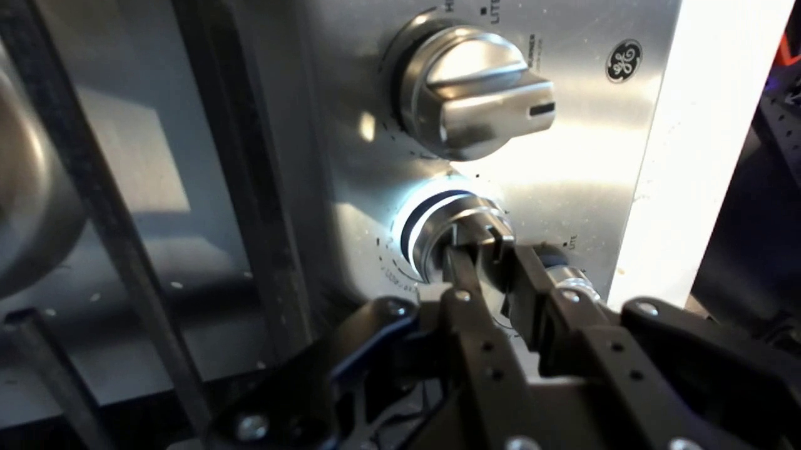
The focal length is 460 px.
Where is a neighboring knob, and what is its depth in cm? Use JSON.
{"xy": [477, 100], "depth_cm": 13.1}
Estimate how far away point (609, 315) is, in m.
0.125
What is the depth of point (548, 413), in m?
0.086
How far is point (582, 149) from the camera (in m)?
0.199
